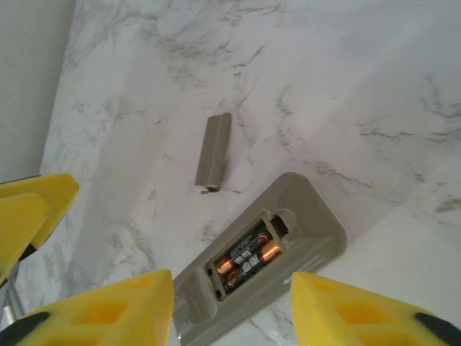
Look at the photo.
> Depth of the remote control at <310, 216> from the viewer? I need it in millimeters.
131
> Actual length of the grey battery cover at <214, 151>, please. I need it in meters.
0.058
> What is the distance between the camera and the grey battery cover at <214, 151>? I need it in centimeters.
20.2
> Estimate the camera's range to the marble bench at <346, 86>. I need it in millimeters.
148
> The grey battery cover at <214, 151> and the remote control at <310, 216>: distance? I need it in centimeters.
9.3
